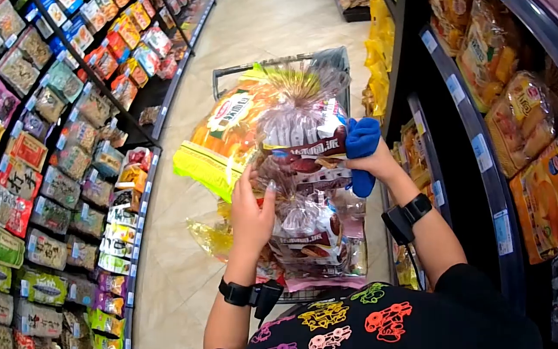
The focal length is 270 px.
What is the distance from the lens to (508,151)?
346 mm

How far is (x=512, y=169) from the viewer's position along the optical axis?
1.129ft

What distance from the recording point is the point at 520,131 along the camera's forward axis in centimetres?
31.2

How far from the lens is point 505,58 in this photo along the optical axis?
319mm

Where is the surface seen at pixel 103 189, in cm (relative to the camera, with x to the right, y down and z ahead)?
(-118.8, 12.4, 152.6)

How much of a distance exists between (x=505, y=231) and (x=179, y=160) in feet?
2.313

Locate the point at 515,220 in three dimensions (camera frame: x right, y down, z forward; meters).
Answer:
(0.421, 0.094, 0.329)

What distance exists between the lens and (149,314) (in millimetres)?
1465

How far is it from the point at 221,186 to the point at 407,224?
35.3 cm

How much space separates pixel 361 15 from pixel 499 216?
250.3 centimetres

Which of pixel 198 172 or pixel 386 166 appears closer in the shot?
pixel 386 166

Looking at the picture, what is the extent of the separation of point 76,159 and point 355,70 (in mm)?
2206

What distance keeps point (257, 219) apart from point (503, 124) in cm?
47.3

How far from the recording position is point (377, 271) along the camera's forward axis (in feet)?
4.109

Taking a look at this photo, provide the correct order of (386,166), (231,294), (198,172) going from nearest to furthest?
(231,294) < (386,166) < (198,172)

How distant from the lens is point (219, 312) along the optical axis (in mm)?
381

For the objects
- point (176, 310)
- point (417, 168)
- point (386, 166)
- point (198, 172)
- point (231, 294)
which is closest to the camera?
point (231, 294)

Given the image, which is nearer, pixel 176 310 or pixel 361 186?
pixel 361 186

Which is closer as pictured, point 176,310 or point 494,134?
point 494,134

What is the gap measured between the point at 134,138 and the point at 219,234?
5.205 ft

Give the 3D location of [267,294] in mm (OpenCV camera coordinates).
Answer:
(-18, 192, 395)

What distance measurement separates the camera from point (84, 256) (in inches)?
50.59

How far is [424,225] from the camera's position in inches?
15.48
